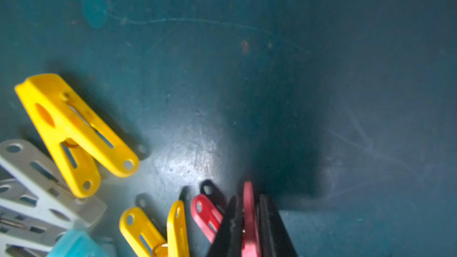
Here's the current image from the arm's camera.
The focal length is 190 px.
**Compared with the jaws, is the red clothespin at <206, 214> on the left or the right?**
left

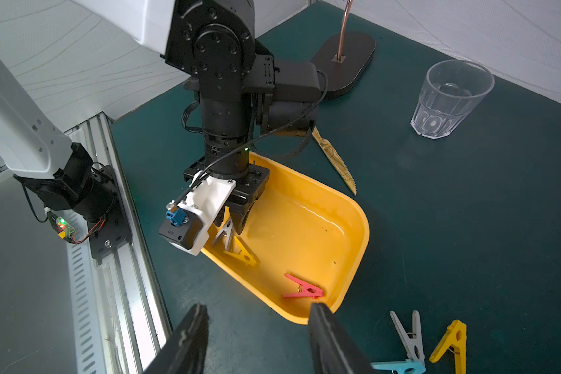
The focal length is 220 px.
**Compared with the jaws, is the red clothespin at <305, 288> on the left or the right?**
right

